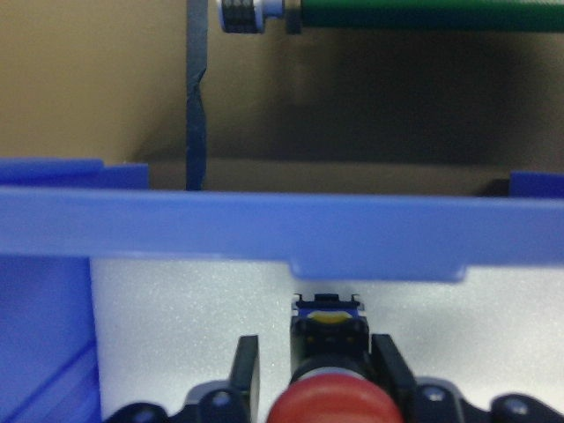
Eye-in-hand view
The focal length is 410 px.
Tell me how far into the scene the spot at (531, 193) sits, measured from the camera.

182 mm

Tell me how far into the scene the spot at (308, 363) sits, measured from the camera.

138 mm

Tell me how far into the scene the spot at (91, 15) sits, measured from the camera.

200 mm

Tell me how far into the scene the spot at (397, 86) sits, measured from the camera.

199 mm

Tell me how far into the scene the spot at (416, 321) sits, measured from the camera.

188 mm

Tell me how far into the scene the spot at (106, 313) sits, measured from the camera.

189 mm

